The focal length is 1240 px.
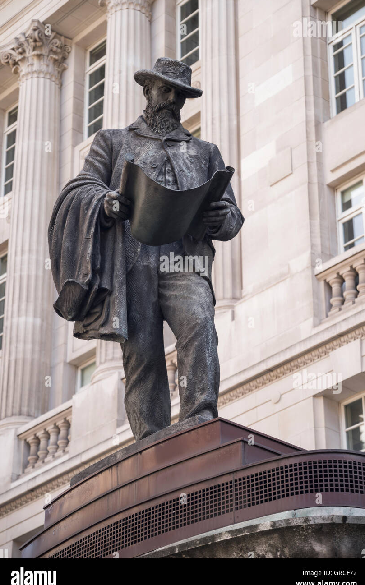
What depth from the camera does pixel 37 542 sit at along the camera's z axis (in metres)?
9.18

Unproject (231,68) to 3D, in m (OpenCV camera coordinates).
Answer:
(0.98, -4.50, 24.96)

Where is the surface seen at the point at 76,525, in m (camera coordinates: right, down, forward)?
(-0.75, 1.63, 8.75)

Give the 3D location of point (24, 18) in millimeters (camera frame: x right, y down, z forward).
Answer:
(-4135, -7170, 32558)

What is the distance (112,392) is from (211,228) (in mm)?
15458

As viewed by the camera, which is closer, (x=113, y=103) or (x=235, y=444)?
(x=235, y=444)

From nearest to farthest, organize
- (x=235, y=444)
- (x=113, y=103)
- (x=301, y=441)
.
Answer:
(x=235, y=444)
(x=301, y=441)
(x=113, y=103)

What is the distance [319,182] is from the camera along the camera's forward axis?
2180 cm

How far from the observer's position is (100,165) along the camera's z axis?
9777 mm

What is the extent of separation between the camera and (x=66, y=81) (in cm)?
3183

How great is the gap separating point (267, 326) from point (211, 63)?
263 inches

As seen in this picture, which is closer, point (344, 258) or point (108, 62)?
point (344, 258)

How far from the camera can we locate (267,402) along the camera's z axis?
2045 centimetres

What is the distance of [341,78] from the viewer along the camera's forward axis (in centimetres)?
2291

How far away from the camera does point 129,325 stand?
30.6 ft

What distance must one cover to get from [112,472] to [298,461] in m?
1.74

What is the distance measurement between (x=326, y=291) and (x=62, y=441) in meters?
7.90

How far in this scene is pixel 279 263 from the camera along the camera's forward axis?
71.1 feet

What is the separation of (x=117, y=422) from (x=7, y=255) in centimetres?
844

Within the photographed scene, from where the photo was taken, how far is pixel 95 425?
2470 cm

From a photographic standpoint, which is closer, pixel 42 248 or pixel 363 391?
pixel 363 391

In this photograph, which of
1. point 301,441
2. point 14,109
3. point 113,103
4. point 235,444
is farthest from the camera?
point 14,109
